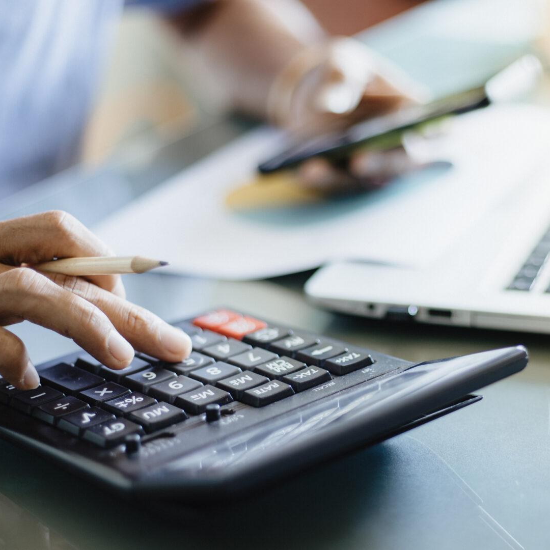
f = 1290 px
**Question:** What depth does the camera see the smartphone at?
[1] 15 inches [2] 28 inches
**Answer:** [2] 28 inches

**Question:** What's the as-the-crow-flies distance from the wooden pencil at (99, 265) to the calculator at (224, 406)?
[1] 13 inches [2] 8 inches [3] 3 inches [4] 5 inches
**Answer:** [3] 3 inches

**Question:** How long is the smartphone please?
[1] 5 inches [2] 8 inches [3] 4 inches
**Answer:** [1] 5 inches

